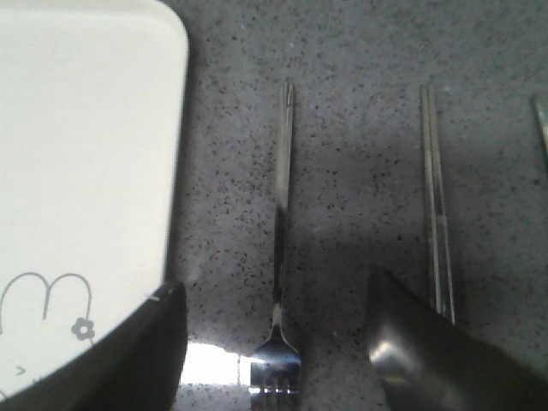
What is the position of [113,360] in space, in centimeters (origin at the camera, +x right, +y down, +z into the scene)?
(-2.8, 3.0, 7.6)

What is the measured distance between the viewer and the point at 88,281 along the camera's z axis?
222 millimetres

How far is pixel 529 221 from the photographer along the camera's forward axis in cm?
22.4

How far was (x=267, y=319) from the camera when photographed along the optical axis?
218 mm

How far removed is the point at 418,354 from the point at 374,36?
0.685 ft

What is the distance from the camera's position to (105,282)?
222mm

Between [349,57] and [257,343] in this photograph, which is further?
[349,57]

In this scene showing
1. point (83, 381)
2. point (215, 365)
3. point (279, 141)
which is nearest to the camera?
point (83, 381)

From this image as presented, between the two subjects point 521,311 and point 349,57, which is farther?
point 349,57

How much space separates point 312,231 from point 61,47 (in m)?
0.180

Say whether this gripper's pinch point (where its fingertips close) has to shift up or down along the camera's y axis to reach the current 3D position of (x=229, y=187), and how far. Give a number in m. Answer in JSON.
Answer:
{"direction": "up", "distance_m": 0.036}

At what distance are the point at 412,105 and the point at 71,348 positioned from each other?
0.731ft

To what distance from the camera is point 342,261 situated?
223 millimetres

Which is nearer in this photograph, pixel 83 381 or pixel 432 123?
pixel 83 381

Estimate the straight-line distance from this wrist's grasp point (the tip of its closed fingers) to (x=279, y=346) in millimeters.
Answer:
106

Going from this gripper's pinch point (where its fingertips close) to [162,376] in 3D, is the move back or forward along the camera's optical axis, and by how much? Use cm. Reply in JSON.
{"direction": "back", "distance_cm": 2.3}

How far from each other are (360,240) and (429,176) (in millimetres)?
51

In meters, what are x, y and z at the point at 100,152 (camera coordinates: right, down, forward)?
(-0.095, -0.024, 0.235)

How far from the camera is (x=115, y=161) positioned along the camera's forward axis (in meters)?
0.234

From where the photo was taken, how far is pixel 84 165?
0.768 feet

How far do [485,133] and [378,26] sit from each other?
0.283 ft

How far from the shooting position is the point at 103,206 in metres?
0.229

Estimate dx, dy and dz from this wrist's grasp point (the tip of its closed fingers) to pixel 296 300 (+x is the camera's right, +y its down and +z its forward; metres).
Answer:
(0.010, 0.022, 0.103)

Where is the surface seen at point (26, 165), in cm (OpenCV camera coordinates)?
(-13.5, -1.7, 23.5)

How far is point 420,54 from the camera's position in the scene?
0.245 metres

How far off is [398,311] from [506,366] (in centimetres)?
2.4

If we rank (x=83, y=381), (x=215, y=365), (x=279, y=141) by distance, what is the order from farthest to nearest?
(x=279, y=141)
(x=215, y=365)
(x=83, y=381)
